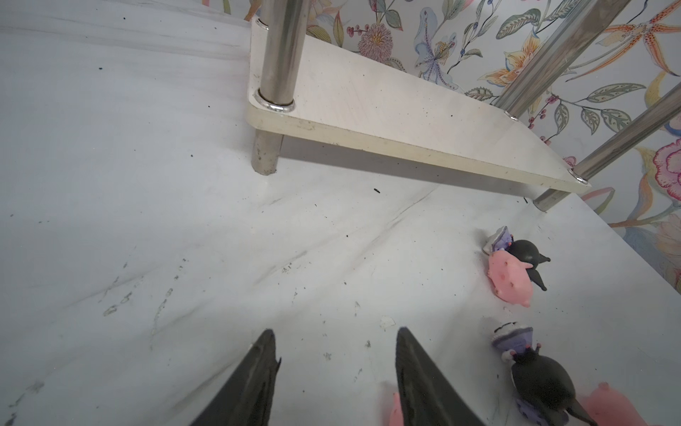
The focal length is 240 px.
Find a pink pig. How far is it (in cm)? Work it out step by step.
Location: (507, 272)
Opposite edges: (504, 300), (515, 257)
Apparent span = √((515 − 504)² + (300 − 257)²) = 44 px
Actual span ≈ 4.0 cm
Depth = focal length × actual span ÷ apparent span = 240 × 4.0 ÷ 44 = 21.8 cm
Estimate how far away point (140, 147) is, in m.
0.193
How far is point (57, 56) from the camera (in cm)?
22.1
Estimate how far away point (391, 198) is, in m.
0.272
